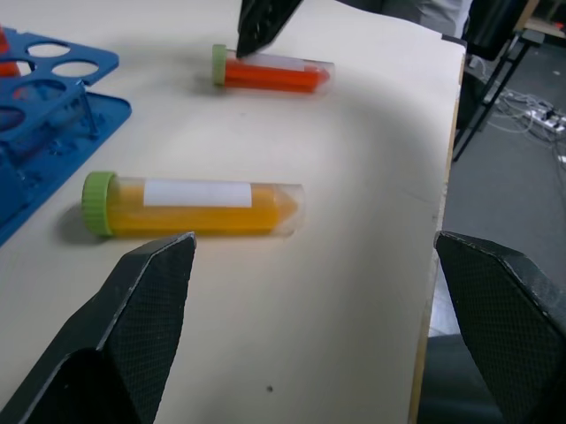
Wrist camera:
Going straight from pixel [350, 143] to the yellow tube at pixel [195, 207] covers 6 inches.
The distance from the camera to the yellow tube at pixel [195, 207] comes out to 8 inches.
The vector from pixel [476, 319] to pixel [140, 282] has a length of 3 inches.
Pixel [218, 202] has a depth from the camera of 8 inches.
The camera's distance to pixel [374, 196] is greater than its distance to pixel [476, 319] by 7 inches.
